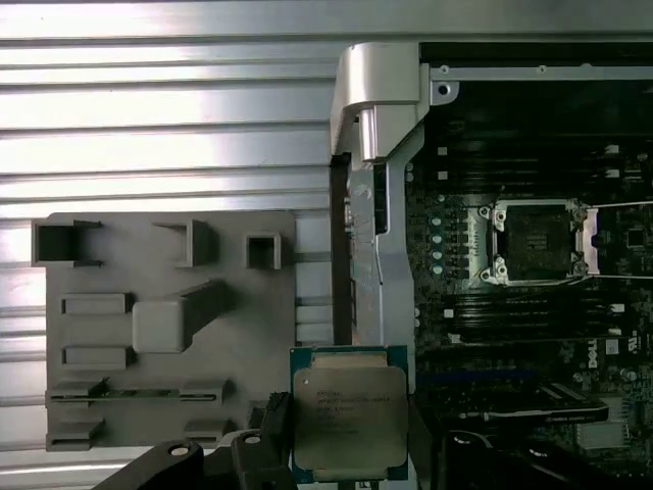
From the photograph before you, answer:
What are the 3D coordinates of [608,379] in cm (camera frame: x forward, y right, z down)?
(35.9, 25.4, 11.6)

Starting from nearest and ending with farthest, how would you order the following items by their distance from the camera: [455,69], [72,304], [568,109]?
1. [455,69]
2. [568,109]
3. [72,304]

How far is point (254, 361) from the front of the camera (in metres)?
0.359

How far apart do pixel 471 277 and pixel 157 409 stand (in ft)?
0.988

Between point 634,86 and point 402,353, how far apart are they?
0.200 m

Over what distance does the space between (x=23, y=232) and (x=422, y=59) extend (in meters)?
0.362

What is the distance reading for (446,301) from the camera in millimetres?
350

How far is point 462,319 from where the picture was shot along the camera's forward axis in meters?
0.351

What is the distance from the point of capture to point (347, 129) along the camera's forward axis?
24.3cm

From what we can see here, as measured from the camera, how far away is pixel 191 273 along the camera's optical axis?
355 millimetres

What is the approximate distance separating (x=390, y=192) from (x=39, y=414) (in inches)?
14.48

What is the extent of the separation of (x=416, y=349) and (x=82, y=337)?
0.293 m

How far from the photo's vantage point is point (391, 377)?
15.2cm

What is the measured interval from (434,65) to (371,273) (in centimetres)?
11.1

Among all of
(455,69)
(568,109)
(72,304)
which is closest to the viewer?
(455,69)

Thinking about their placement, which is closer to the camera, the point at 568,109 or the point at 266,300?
the point at 568,109

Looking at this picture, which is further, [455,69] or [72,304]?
[72,304]

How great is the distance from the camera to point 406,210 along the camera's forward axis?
0.351 metres

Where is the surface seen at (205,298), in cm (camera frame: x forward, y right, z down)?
(29.8, -8.8, 3.5)

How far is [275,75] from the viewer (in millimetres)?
362

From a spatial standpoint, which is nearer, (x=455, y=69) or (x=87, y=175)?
(x=455, y=69)

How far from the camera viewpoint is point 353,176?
0.308 meters

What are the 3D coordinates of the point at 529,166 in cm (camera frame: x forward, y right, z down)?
(35.3, 17.9, -7.3)
